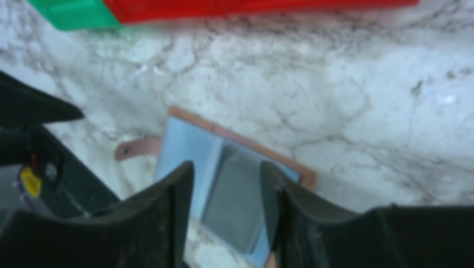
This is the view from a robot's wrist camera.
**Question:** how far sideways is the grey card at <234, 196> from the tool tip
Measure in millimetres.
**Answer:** 3 mm right.

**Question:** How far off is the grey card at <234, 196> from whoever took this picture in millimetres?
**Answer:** Around 213 mm.

